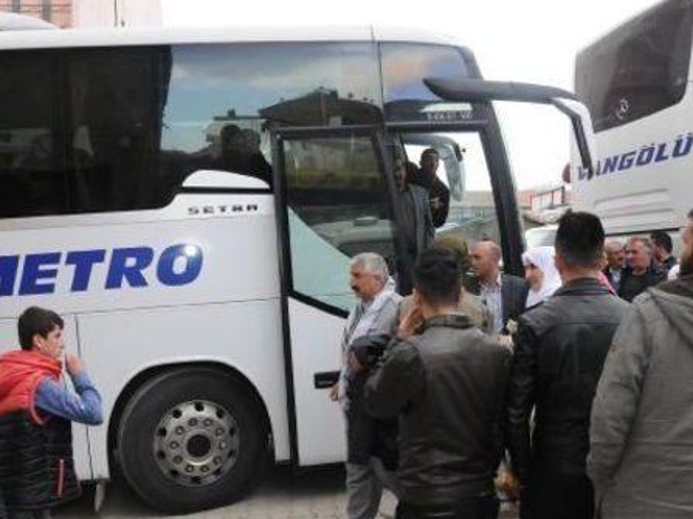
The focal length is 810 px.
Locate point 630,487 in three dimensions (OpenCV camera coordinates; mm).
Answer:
(857, 689, 2413)

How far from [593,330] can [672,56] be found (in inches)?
205

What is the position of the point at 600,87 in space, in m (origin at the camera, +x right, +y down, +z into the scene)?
(2.70, -1.83, 8.62)

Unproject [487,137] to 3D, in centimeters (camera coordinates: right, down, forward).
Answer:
(104, -90, 597)

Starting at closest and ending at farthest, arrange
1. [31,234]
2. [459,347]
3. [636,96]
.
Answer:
[459,347] → [31,234] → [636,96]

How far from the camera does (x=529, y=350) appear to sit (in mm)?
2877

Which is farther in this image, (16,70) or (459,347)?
(16,70)

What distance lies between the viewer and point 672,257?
722cm

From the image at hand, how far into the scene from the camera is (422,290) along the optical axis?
2945 millimetres

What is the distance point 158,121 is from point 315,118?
110 cm

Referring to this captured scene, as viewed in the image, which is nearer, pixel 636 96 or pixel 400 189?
pixel 400 189

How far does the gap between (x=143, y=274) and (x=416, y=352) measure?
3192 mm

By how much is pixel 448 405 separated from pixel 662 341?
79 centimetres

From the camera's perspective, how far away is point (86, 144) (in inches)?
221

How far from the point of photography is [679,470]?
233 centimetres

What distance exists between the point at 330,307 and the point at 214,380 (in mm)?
975

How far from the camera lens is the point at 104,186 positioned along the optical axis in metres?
5.58

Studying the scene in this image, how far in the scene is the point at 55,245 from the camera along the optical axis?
5465 mm

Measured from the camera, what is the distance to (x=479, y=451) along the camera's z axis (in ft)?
9.45

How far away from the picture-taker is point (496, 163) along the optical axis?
234 inches

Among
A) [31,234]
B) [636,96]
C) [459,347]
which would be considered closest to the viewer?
[459,347]

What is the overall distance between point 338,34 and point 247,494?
3.46 meters

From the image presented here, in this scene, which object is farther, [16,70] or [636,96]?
[636,96]
